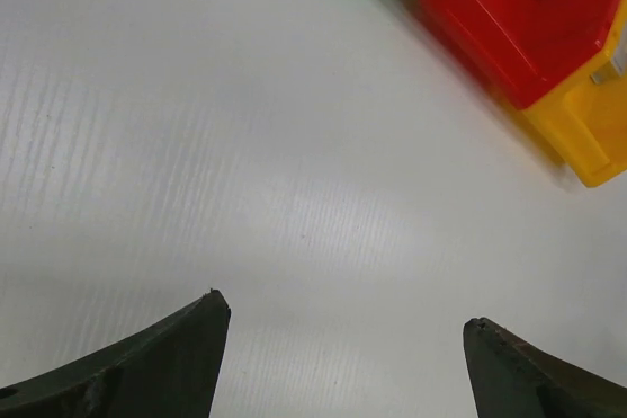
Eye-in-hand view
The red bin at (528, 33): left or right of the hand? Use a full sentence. From the hand's current position, the red bin at (528, 33) is to the right.
